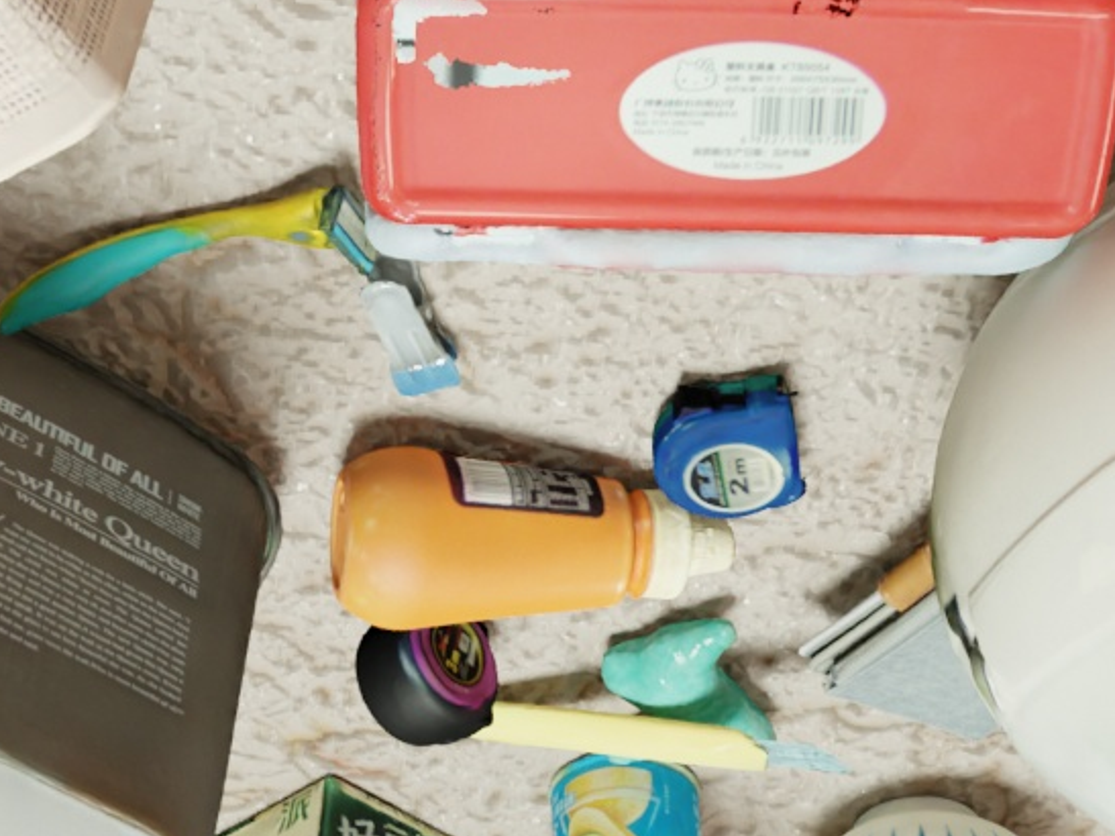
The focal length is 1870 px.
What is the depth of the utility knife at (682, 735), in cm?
76.7
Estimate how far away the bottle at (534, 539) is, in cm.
68.7
